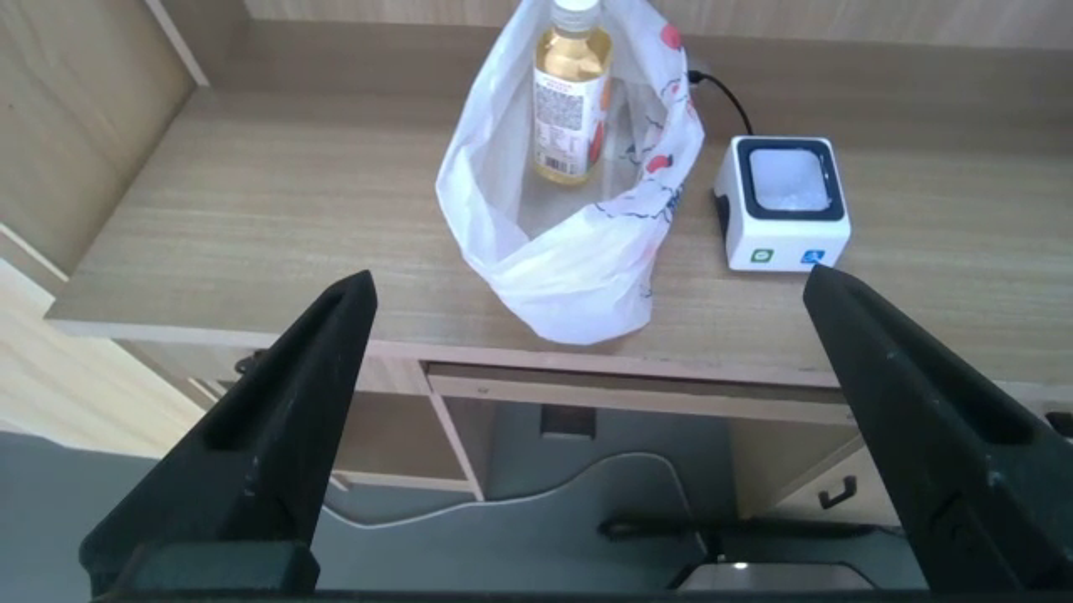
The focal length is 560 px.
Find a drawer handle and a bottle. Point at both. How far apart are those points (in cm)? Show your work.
Drawer handle: at (829, 503), depth ≈ 83.6 cm
Bottle: at (572, 61), depth ≈ 45.5 cm
Gap in the image plane ≈ 64.6 cm
Depth gap = 83.6 − 45.5 = 38.1 cm
Total distance = √(gap in the image plane² + depth gap²) = √(64.6² + 38.1²) = 75.0 cm
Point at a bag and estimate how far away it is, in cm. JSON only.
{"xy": [560, 243], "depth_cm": 39.0}
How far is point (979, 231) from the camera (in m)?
0.537
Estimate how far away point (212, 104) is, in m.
0.644
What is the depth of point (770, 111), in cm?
63.2
